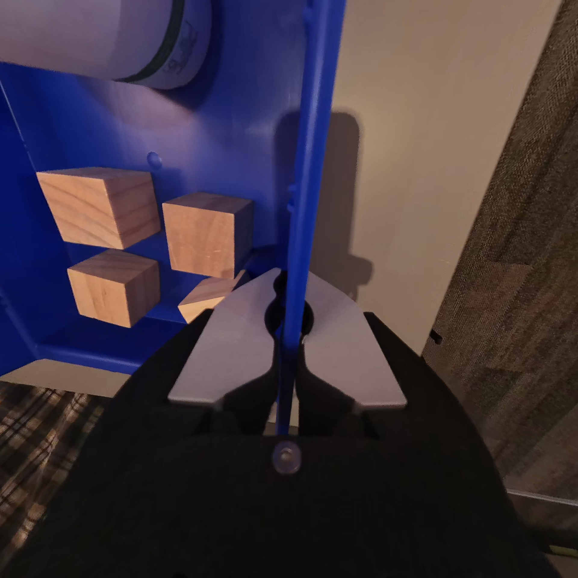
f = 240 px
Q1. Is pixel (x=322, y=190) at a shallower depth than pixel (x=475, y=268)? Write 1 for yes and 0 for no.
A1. 1

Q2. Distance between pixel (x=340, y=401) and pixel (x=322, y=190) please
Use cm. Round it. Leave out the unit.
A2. 12

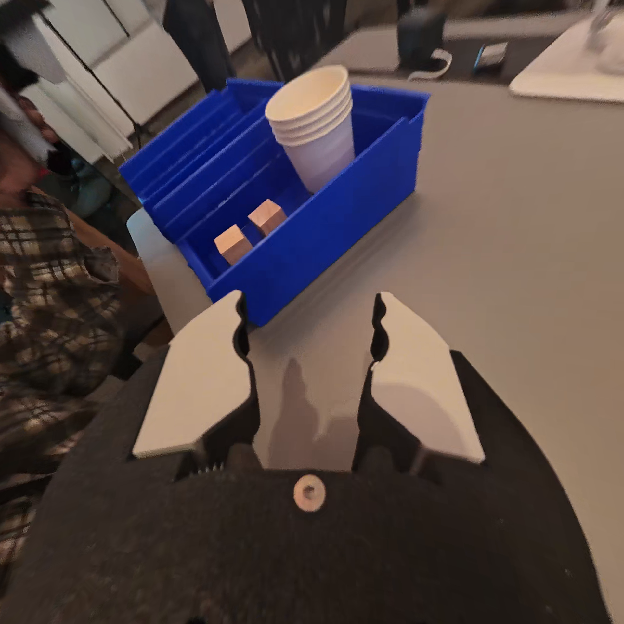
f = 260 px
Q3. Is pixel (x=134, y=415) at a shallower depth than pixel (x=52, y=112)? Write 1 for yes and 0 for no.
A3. 1

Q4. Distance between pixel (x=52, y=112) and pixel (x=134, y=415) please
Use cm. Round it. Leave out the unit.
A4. 508

